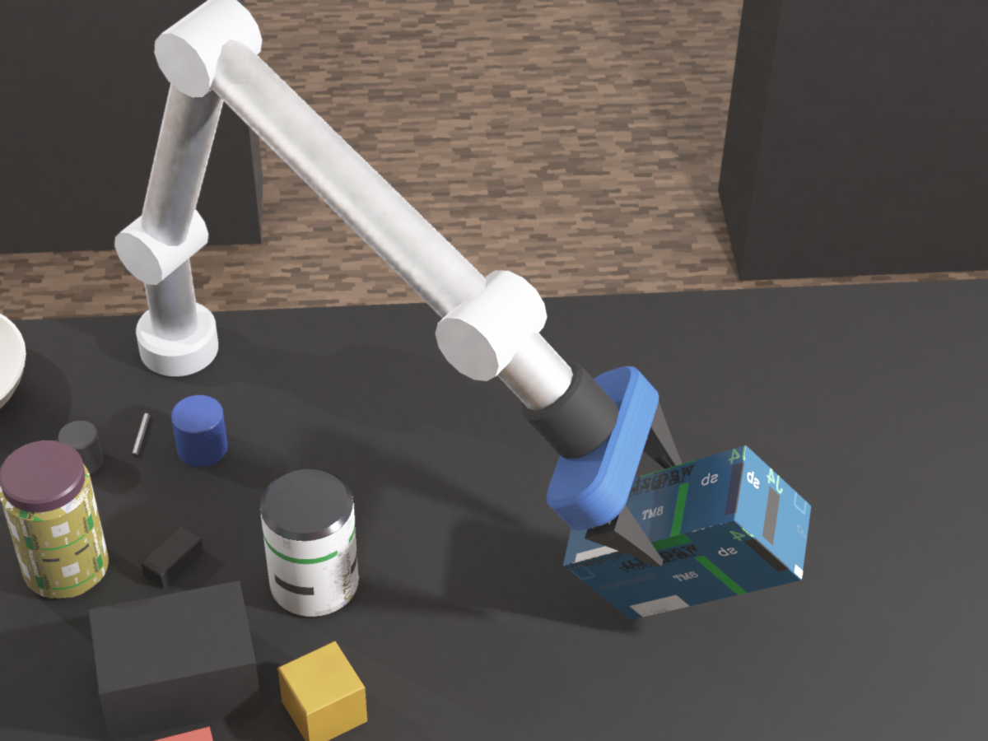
[request] Depth estimate for the cylinder at pixel (84, 443), please.
[reply] 1.59 m
[request] Depth estimate for the can at pixel (309, 542), please.
[reply] 1.44 m
[request] Depth estimate for the cube at pixel (323, 693), please.
[reply] 1.40 m
[request] Depth estimate for the spot at (193, 56), please.
[reply] 1.37 m
[request] Depth estimate for the spot at (57, 562), please.
[reply] 1.48 m
[request] Depth estimate for the jar at pixel (53, 519), please.
[reply] 1.44 m
[request] When you look at this picture and think about how far things are from the camera, which would you say is nearer, the spot at (954, 300) or the spot at (322, 556)?
[reply] the spot at (322, 556)
